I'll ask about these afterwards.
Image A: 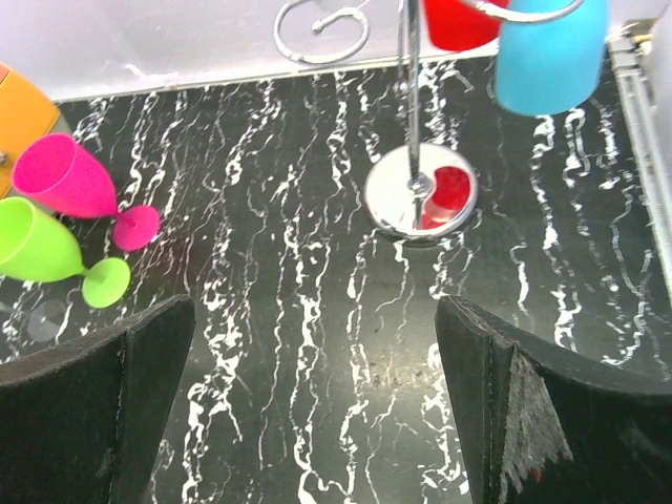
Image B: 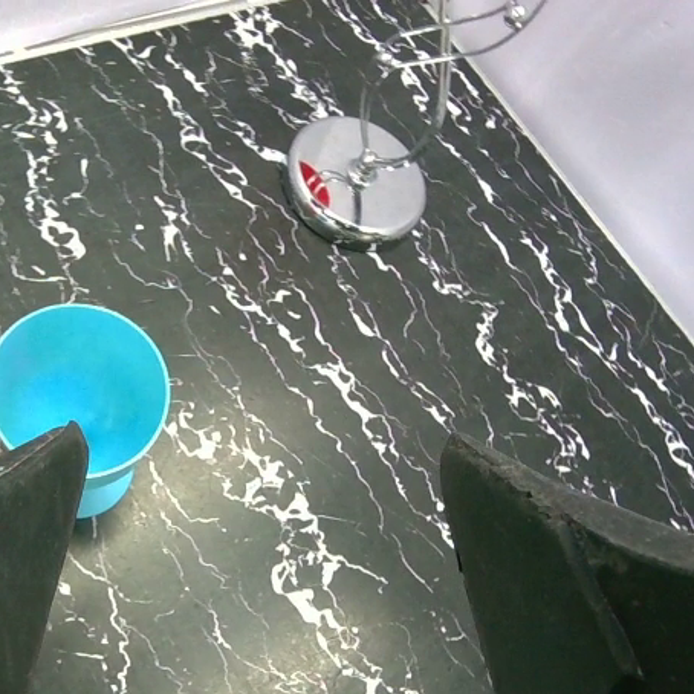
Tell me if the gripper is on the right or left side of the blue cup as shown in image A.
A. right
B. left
B
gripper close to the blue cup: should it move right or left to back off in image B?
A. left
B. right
B
